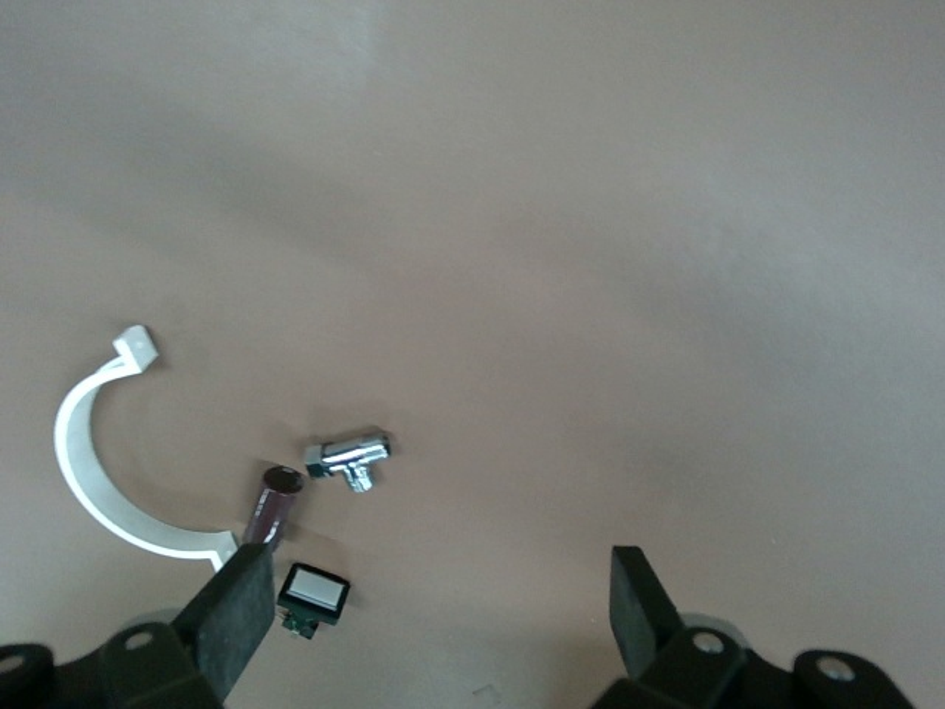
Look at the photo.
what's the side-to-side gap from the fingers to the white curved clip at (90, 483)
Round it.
0.28 metres to the left or so.
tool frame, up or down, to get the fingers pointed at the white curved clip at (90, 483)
Go down.
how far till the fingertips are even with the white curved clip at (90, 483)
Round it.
Approx. 0.26 metres.
